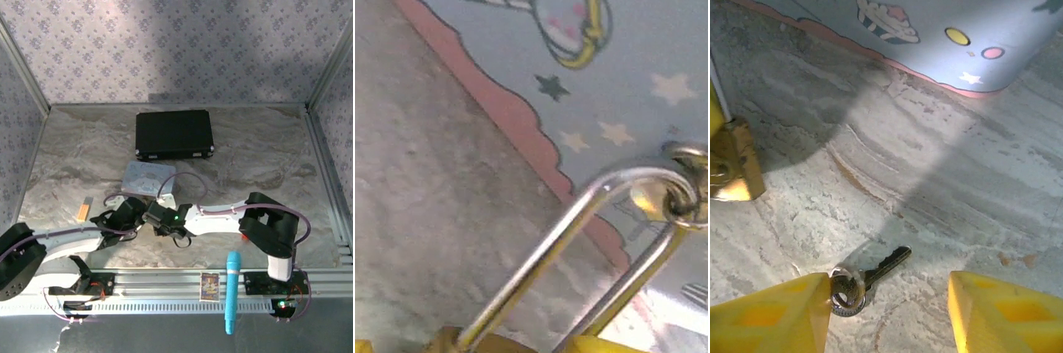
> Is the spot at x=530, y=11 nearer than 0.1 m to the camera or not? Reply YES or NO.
YES
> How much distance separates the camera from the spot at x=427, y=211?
0.100 m
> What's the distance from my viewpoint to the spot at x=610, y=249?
0.136 m
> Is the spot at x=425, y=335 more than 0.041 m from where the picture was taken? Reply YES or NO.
YES
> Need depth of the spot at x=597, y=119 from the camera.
0.089 m
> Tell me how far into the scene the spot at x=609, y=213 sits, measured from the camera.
0.119 m
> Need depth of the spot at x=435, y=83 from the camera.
0.099 m
